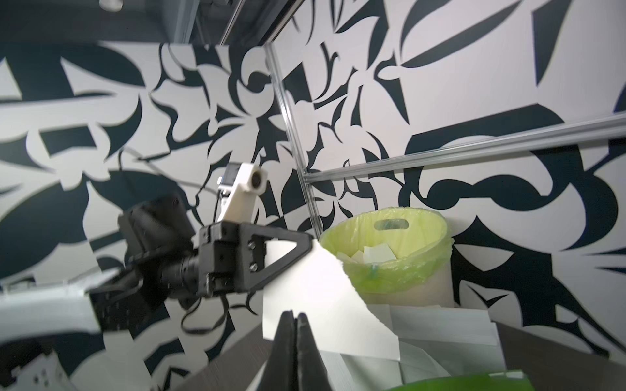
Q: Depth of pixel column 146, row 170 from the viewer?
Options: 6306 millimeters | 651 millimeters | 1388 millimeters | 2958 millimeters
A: 651 millimeters
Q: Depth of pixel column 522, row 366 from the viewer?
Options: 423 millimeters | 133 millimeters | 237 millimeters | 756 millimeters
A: 423 millimeters
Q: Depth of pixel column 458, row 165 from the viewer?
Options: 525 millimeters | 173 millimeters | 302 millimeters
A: 525 millimeters
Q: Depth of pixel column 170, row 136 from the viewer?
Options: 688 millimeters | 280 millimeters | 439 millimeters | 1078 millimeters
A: 688 millimeters
